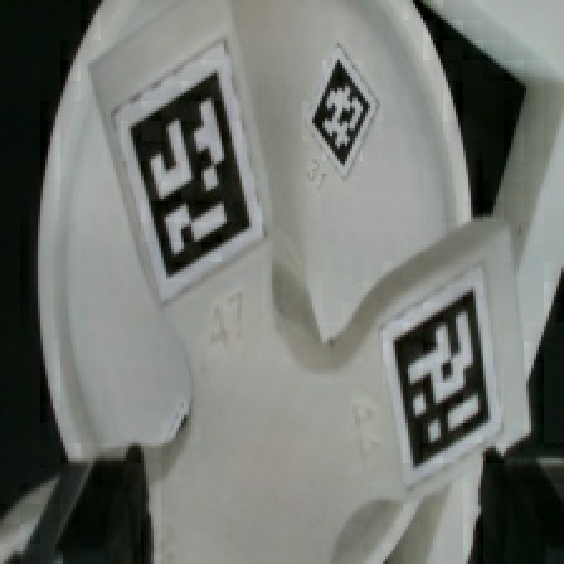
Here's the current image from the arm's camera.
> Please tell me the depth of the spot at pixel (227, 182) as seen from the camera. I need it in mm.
About 88 mm
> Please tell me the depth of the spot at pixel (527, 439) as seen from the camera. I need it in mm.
About 224 mm
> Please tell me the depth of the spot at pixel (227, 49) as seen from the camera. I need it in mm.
About 84 mm
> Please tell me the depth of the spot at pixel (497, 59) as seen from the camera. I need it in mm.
About 193 mm
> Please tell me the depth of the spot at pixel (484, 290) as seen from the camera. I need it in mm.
About 95 mm
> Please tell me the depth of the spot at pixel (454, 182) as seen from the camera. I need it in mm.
About 191 mm
